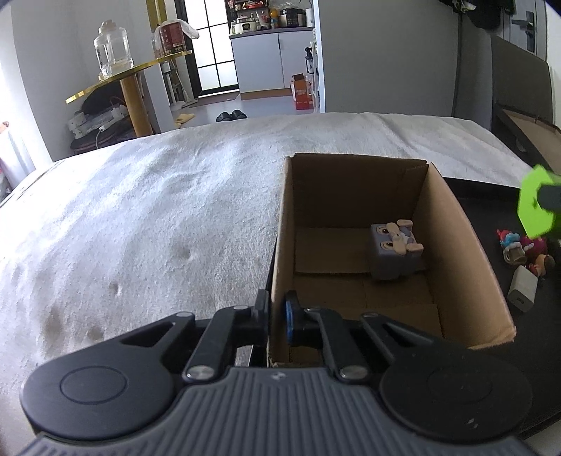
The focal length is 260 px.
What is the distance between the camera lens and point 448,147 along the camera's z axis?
16.84 inches

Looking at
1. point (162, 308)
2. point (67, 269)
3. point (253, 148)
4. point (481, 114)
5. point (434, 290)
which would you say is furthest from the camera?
point (481, 114)

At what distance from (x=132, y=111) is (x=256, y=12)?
6.865ft

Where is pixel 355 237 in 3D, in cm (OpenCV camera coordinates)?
(7.9, 0.5, 24.9)

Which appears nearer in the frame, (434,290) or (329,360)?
(329,360)

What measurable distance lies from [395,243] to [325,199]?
0.261ft

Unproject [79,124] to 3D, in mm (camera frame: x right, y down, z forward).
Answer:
(-1100, -603, 1059)

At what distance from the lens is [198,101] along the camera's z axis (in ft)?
8.54

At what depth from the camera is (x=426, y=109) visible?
1.26m

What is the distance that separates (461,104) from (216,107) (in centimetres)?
211.0

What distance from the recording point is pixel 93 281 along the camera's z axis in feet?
0.88

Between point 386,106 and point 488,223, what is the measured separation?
1.32 metres

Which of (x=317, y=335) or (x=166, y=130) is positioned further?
(x=166, y=130)

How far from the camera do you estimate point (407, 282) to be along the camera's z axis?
207mm

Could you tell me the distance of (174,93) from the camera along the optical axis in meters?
2.52

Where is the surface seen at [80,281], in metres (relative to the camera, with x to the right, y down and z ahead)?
(-0.257, 0.065, 0.268)

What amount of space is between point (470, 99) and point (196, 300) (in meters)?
1.64

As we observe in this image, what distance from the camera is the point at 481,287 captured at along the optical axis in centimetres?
12.8

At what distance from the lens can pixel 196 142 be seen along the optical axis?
560mm

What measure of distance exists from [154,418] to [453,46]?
5.822ft

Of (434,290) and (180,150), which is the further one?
(180,150)

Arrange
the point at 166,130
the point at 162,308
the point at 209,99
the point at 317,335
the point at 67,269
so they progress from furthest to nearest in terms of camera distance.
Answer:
the point at 209,99, the point at 166,130, the point at 67,269, the point at 162,308, the point at 317,335

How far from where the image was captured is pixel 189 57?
93.64 inches
